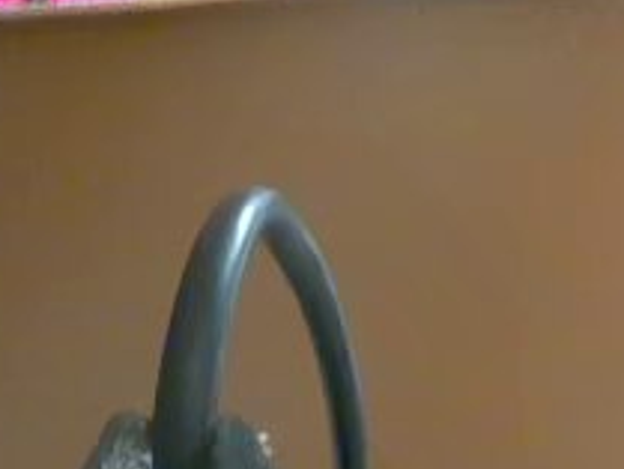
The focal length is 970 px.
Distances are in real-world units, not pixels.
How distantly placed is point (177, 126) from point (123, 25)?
101mm

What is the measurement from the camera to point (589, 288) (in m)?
0.792

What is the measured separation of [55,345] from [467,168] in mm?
407

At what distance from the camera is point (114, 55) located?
83.3cm

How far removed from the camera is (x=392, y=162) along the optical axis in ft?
2.632

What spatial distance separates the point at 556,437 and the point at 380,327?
16.0 centimetres

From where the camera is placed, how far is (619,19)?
74.4 cm

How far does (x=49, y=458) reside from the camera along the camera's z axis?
36.15 inches

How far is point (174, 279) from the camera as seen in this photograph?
2.828 feet

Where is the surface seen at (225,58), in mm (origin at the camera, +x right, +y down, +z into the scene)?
(-75, -150, 813)

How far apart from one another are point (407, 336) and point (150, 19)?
1.128ft

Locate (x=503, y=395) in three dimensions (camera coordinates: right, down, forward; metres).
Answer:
(0.150, 0.127, 0.822)

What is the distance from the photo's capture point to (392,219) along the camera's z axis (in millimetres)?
812

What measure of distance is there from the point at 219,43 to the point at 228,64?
1.9 centimetres

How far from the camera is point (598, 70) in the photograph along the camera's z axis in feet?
2.476

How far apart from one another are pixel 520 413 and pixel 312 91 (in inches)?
12.13

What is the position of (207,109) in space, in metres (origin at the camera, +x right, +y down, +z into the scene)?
(-0.091, -0.108, 0.825)

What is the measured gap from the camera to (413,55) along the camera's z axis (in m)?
0.781
